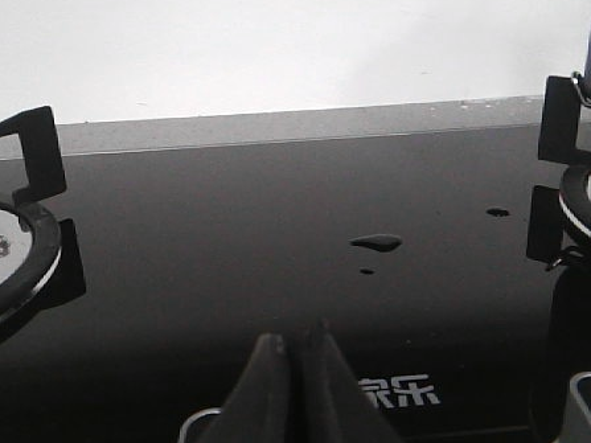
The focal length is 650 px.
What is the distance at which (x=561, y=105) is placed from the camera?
0.368m

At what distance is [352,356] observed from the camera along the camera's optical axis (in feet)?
0.833

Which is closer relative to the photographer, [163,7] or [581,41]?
[163,7]

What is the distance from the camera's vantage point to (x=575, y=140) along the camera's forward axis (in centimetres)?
37.4

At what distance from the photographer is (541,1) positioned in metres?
0.535

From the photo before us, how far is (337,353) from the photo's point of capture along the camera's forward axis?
0.112 m

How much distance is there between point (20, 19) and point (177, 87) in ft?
0.420

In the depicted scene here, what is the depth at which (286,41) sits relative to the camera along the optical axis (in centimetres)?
52.9

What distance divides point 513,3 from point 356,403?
51.5 centimetres

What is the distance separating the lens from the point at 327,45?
53.4 cm

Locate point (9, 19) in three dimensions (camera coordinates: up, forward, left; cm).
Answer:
(15.5, 49.9, 21.9)

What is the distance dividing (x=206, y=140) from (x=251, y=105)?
0.078m

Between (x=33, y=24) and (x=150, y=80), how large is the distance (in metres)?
0.095

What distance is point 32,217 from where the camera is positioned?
346mm

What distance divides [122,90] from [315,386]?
18.87 inches

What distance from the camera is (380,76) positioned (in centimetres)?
55.0

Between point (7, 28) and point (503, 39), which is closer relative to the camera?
point (7, 28)

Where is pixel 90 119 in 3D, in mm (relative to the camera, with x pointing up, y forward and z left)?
(85, 543, 171)

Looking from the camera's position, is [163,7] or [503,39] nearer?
[163,7]

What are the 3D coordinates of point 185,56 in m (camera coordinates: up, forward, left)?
(0.134, 0.526, 0.089)
